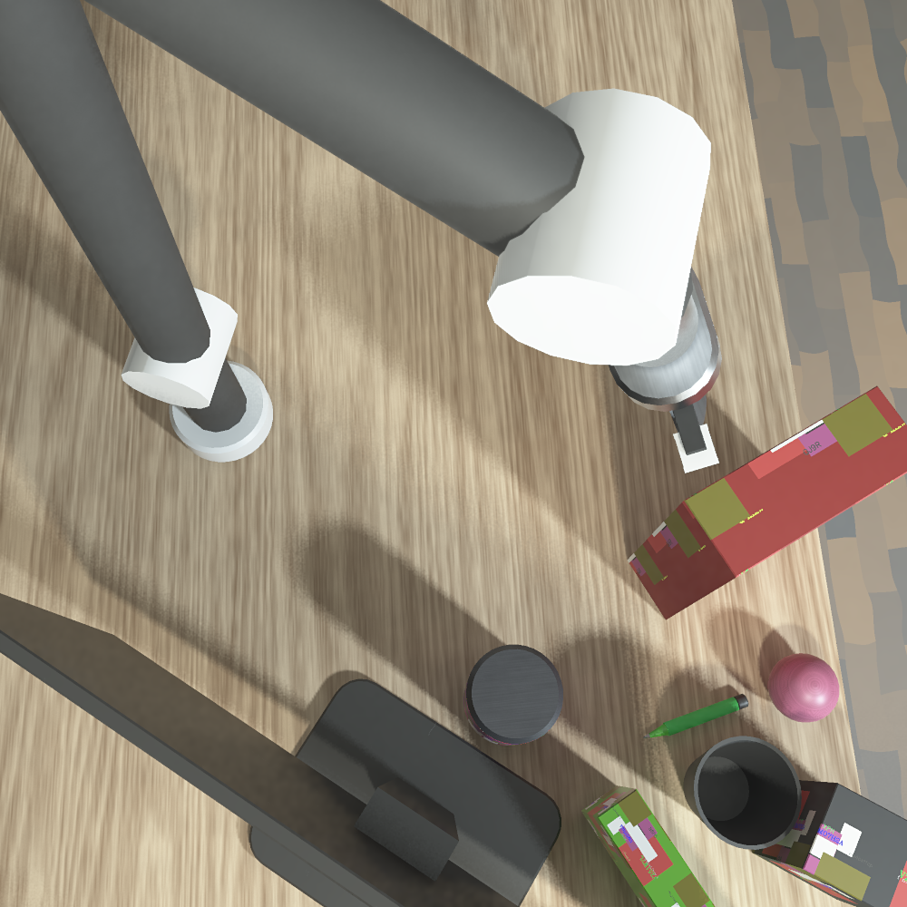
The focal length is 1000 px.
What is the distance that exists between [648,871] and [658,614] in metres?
0.22

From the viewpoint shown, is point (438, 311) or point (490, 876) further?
point (438, 311)

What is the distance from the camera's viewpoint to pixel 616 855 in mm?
780

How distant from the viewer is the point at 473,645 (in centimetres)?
87.4

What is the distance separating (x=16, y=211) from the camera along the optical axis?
3.255 feet

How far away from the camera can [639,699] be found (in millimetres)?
862

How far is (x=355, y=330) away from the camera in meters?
0.96

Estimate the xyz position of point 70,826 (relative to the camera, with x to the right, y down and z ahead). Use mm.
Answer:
(-318, 309, 827)

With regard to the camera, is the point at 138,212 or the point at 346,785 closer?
the point at 138,212

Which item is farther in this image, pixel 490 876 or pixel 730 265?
pixel 730 265

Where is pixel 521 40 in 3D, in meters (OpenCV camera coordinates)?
(0.073, -0.438, 1.057)

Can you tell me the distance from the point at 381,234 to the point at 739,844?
0.63m

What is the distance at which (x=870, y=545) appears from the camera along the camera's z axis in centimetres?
179.9

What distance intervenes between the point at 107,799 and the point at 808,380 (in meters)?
1.49

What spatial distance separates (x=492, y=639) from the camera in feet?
2.87

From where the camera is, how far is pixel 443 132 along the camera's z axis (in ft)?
1.08

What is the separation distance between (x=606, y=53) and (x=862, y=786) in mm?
1278
